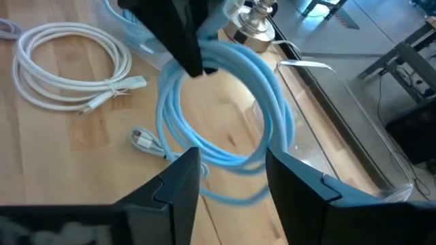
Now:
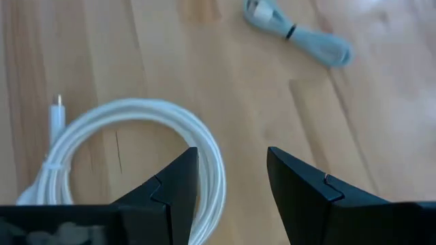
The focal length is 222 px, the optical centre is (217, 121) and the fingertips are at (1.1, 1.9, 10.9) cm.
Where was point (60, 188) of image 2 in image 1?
out of view
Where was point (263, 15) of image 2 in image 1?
[145, 143]
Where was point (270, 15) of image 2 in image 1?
[150, 143]
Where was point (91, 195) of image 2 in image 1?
out of view
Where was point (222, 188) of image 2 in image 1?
out of view
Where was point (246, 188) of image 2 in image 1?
out of view
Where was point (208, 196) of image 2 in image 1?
out of view
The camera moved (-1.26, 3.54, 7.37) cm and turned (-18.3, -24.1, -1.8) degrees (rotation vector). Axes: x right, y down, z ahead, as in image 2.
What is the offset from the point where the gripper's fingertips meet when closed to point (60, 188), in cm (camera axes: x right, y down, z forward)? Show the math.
Match in image 1: out of view, so can't triangulate
Depth by eye ~ 17.0 cm
Right of the camera ~ -12.2 cm
Down from the camera ~ 5.2 cm
Offset = (right, down, depth) - fingertips = (-12.2, 5.2, 17.0) - (1.1, 1.9, 10.9) = (-13.3, 3.3, 6.1) cm
Between the fingers? no
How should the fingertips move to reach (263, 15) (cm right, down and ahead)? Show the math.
Match in image 1: (145, 143)
Lens distortion: small
Without the rotation = (145, 143) rotated by (18.3, 24.1, 1.8) degrees = (242, 70)
Shift in y = 70 - 15 = 55 px
Pixels from centre = 70 - 121 = -51 px
Depth = (focal length * move down - pixels from centre * move ahead) / shift = (222 * 3.54 - (-51) * 7.37) / 55 = (785.88 - (-375.87)) / 55 = 1161.75 / 55 = 21.1 cm
Right of the camera = (x - centre x) * depth / focal length = (263 - 217) * 21.1 / 222 = 4.4 cm
Down from the camera = (y - centre y) * depth / focal length = (15 - 121) * 21.1 / 222 = -10.1 cm
Offset = (right, down, depth) - fingertips = (4.4, -10.1, 21.1) - (1.1, 1.9, 10.9) = (3.3, -12.0, 10.2) cm
Between the fingers? no
